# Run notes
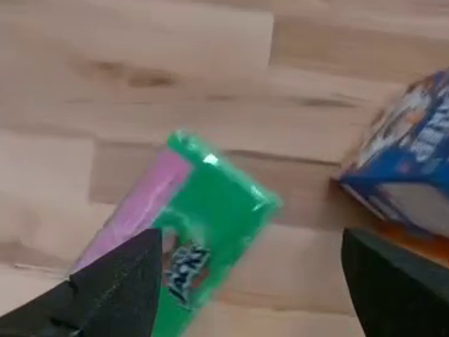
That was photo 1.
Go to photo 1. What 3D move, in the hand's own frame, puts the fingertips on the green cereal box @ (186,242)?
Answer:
2.1 centimetres left, 1.0 centimetres down, 1.7 centimetres forward.
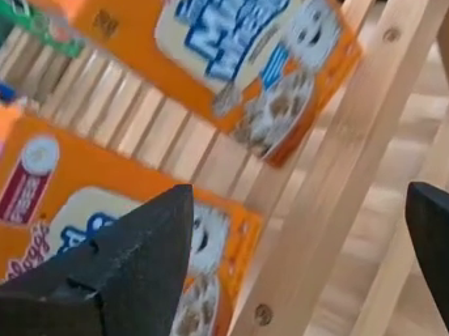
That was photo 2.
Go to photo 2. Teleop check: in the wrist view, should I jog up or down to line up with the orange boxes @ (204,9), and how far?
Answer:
4.3 centimetres up.
